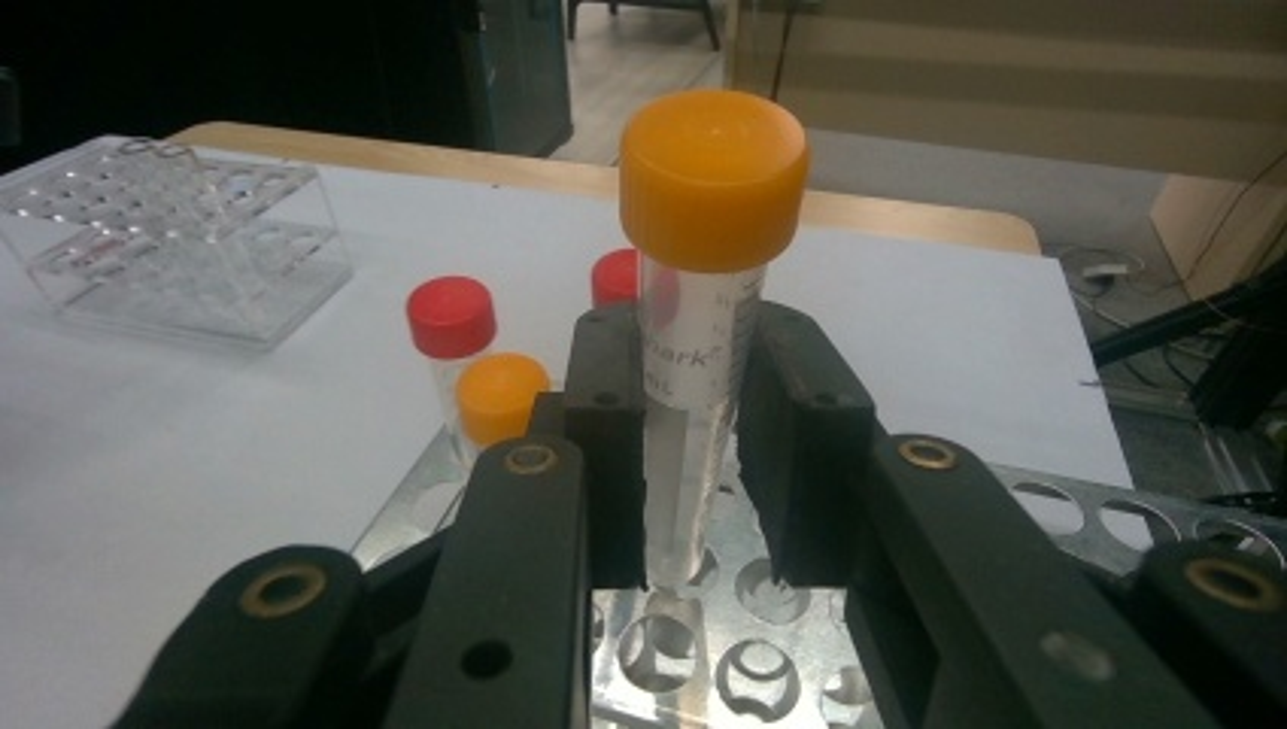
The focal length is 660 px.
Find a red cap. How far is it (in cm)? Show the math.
Location: (447, 302)
Edge pixels: (409, 325), (490, 309)
Size in pixels = √((490 − 409)² + (325 − 309)²) = 83 px
Actual size ≈ 1.9 cm
Distance = focal length × actual size / size in pixels = 660 × 1.9 / 83 = 15.1 cm
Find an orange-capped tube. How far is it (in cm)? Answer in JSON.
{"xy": [711, 144], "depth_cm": 6.2}
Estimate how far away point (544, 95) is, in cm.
197.0
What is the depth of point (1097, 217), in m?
1.91
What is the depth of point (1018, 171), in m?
2.15
